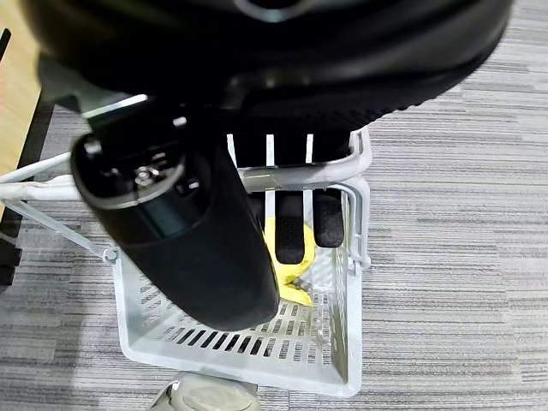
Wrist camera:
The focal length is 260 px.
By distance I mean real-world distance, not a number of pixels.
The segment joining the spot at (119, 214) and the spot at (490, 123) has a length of 947 mm.
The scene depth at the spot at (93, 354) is 558 mm.
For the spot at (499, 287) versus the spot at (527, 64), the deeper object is the spot at (527, 64).
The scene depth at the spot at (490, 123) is 714 mm.
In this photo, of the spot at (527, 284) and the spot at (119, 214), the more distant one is the spot at (527, 284).
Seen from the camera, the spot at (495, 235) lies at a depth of 619 mm.
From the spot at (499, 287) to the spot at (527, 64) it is 701 mm.
